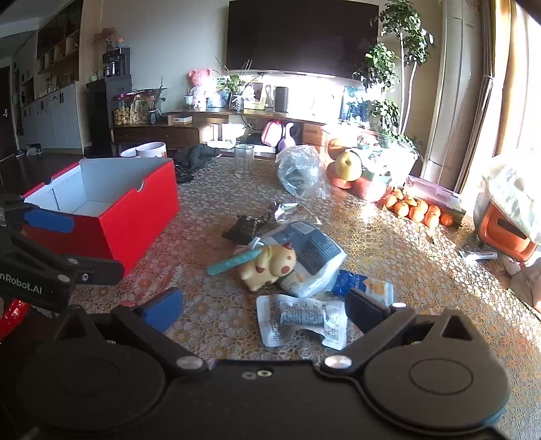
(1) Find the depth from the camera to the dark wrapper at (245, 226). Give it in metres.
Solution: 0.405
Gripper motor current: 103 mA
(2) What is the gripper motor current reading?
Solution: 103 mA
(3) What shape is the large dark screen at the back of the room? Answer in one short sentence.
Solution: It is a wide rectangle.
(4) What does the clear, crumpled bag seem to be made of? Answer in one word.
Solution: Plastic
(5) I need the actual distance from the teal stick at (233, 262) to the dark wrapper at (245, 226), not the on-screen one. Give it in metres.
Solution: 0.100
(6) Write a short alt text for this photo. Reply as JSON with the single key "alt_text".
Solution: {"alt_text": "Black robot arms over a speckled surface scattered with packets and other items, in a room with a large dark screen and a tall plant."}
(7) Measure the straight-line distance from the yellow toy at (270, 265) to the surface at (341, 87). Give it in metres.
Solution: 1.911
